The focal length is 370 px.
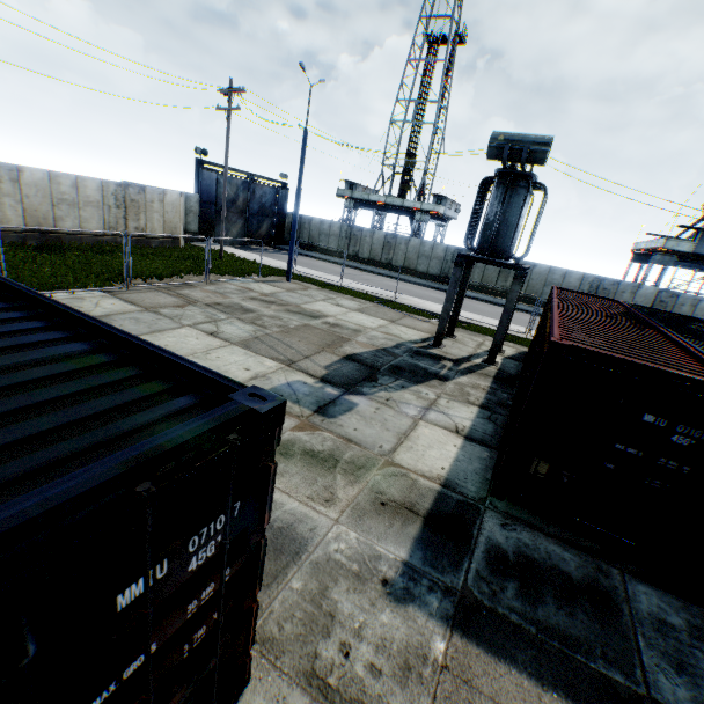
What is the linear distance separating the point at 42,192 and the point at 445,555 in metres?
23.2

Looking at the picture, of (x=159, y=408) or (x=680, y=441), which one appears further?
(x=680, y=441)

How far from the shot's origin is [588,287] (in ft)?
94.7

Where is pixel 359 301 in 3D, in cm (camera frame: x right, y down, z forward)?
(43, -273, 2023)

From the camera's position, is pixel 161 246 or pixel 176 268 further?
pixel 161 246

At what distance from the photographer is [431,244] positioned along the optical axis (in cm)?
3377

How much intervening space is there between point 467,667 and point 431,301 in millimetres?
23022

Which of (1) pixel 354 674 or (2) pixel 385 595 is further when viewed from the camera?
(2) pixel 385 595

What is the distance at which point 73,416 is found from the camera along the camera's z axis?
2.05 meters

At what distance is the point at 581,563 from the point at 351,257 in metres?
34.8

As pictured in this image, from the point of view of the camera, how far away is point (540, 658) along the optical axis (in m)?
4.09

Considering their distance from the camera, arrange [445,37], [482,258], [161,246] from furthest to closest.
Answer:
[445,37] → [161,246] → [482,258]

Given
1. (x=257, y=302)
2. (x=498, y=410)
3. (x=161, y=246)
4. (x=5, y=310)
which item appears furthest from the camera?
(x=161, y=246)

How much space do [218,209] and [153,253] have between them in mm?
12522

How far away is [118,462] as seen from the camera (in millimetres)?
1622

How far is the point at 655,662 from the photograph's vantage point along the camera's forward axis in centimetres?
428

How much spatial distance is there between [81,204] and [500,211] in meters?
20.7

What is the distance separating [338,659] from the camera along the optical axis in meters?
3.74

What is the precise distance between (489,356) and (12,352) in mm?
13669

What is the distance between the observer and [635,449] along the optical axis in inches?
216

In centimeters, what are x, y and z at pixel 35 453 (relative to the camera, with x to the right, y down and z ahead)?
(-148, 48, 174)

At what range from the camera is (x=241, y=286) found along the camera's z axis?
18496mm

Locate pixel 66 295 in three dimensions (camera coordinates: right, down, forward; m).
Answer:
(-9.60, -1.88, 12.58)
